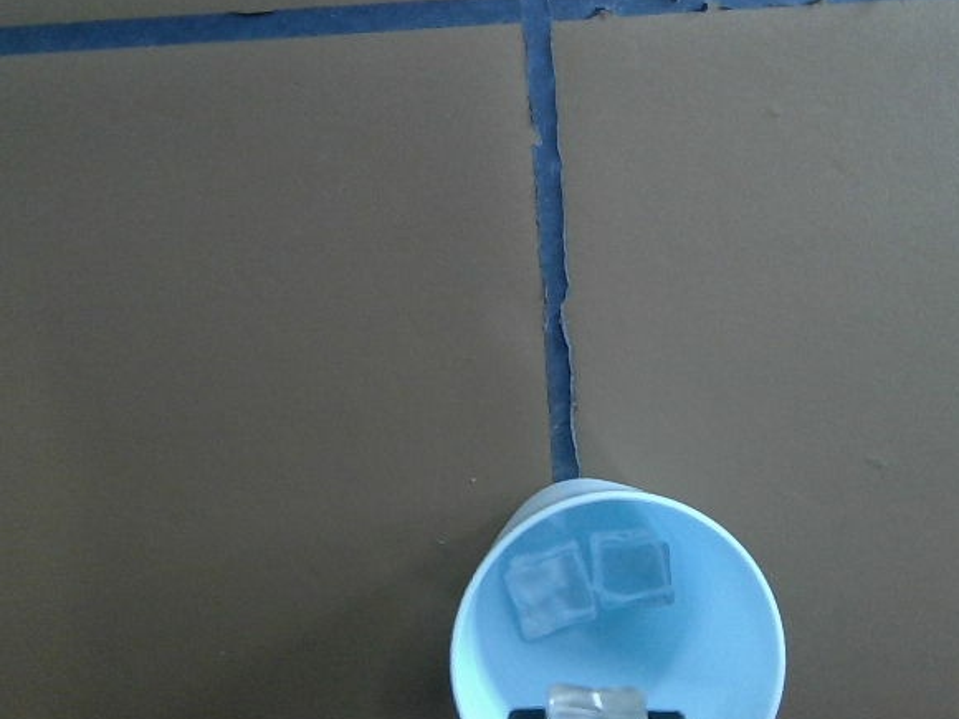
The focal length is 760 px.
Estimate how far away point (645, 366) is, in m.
0.259
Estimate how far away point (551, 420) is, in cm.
25.8
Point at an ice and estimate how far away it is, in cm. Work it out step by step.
Pixel: (549, 587)
Edges: (538, 552), (563, 626)
Apparent size = √((563 - 538)² + (626 - 552)²) = 78 px
Physical size ≈ 2.5 cm
Depth = focal length × physical size / apparent size = 760 × 2.5 / 78 = 24.4 cm
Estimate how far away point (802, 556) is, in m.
0.259
